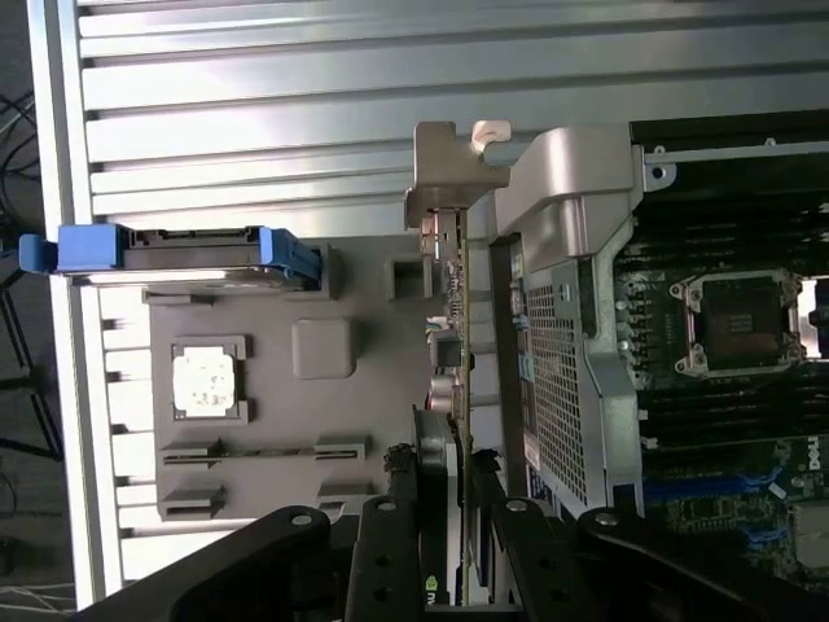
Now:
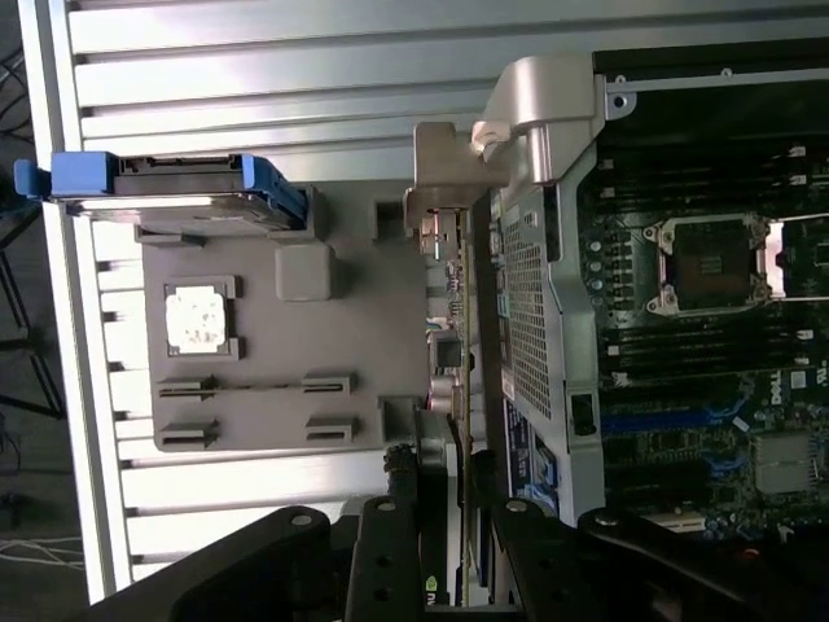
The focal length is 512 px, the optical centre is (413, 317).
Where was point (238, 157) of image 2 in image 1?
[256, 229]
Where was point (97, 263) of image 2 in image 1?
[103, 322]
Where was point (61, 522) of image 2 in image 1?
[55, 568]
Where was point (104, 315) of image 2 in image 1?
[108, 375]
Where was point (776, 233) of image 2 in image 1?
[809, 291]
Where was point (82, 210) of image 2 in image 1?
[89, 283]
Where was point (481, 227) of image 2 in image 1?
[500, 283]
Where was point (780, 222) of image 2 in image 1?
[813, 279]
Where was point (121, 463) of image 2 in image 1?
[121, 531]
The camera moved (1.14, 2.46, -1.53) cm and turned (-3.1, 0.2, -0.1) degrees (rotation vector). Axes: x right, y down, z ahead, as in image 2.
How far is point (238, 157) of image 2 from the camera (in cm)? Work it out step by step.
Match in image 1: (256, 229)
Lens distortion: small
Corrected for the turn = (256, 229) rotated by (3.1, -0.2, 0.1) degrees = (252, 200)
Shift in y = 200 - 157 = 43 px
Pixels from centre = 200 - 317 = -117 px
Depth = (focal length * move down - pixels from centre * move ahead) / shift = (512 * 2.46 - (-117) * (-1.53)) / 43 = (1259.52 - 179.01) / 43 = 1080.51 / 43 = 25.1 cm
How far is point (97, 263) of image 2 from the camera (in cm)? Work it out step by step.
Match in image 1: (103, 322)
Lens distortion: small
Corrected for the turn = (103, 322) rotated by (3.1, -0.2, 0.1) degrees = (100, 294)
Shift in y = 294 - 263 = 31 px
Pixels from centre = 294 - 317 = -23 px
Depth = (focal length * move down - pixels from centre * move ahead) / shift = (512 * 2.46 - (-23) * (-1.53)) / 31 = (1259.52 - 35.19) / 31 = 1224.33 / 31 = 39.5 cm
